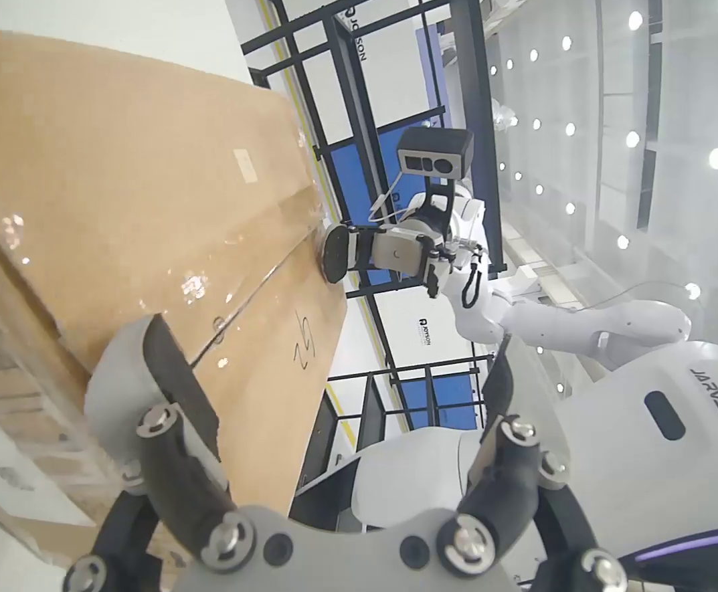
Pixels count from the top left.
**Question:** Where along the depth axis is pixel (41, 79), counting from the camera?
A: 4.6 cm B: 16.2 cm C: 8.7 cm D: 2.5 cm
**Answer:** C: 8.7 cm

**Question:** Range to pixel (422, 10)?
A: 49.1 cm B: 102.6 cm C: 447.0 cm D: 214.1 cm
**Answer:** B: 102.6 cm

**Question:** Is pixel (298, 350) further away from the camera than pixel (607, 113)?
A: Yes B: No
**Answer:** B: No

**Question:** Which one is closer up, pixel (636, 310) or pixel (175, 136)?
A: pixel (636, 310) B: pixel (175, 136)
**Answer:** B: pixel (175, 136)

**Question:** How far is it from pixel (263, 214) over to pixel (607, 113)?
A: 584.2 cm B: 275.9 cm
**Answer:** A: 584.2 cm

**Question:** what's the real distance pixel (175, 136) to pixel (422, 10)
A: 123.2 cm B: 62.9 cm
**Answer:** A: 123.2 cm

